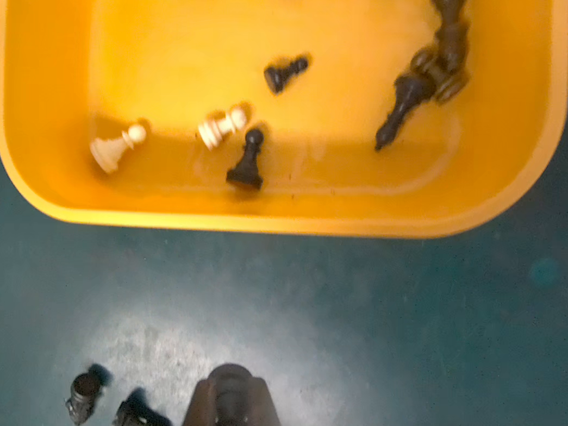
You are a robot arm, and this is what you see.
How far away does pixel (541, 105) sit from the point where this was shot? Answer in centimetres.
15.4 centimetres
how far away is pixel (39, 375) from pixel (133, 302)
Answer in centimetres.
8.9 centimetres
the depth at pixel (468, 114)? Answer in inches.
8.2 inches
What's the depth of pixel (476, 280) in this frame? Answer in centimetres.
21.8 centimetres
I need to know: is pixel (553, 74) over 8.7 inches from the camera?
Nope
